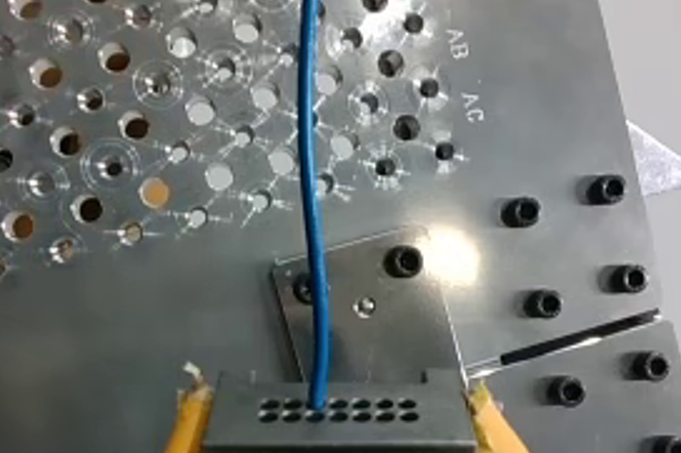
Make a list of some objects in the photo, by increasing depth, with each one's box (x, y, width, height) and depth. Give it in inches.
- black socket screw: [293, 273, 20, 32], 8.9 in
- black socket screw: [383, 245, 40, 33], 9.1 in
- black socket screw: [523, 290, 40, 30], 9.4 in
- black socket screw: [501, 198, 40, 30], 9.6 in
- black socket screw: [608, 265, 40, 28], 9.6 in
- black socket screw: [548, 375, 38, 33], 9.7 in
- black socket screw: [586, 175, 40, 30], 9.7 in
- black socket screw: [631, 350, 40, 33], 9.9 in

